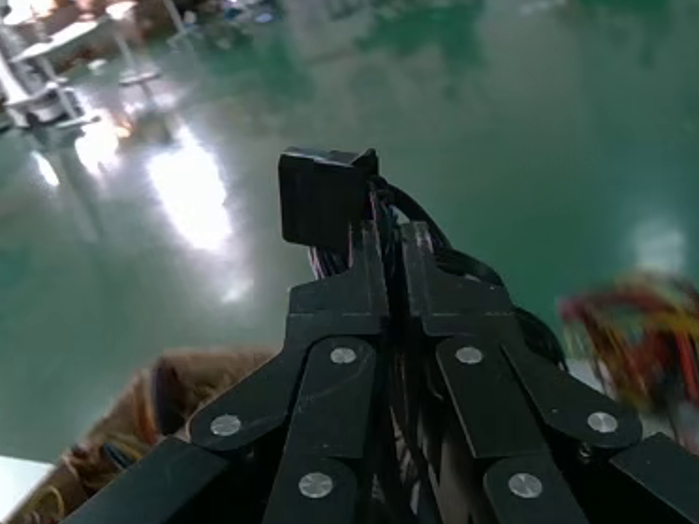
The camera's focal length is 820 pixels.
Q1. What's the camera depth reading for the spot at pixel (158, 425)?
A1. ~74.6 centimeters

Q2. What's the camera depth reading for the spot at pixel (609, 363)?
A2. ~55.3 centimeters

Q3. What's the camera depth reading for the spot at pixel (607, 344)?
A3. ~54.4 centimeters

Q4. What's the camera depth reading for the spot at pixel (124, 432)?
A4. ~76.2 centimeters

Q5. What's the camera depth reading for the spot at pixel (669, 329)?
A5. ~52.5 centimeters

Q6. Let me check the distance from the spot at pixel (124, 432) to the spot at pixel (607, 344).
A6. ~45.0 centimeters

Q7. How far apart are the spot at pixel (669, 329) and the spot at pixel (609, 363) in real space, point to point?
A7. ~4.8 centimeters

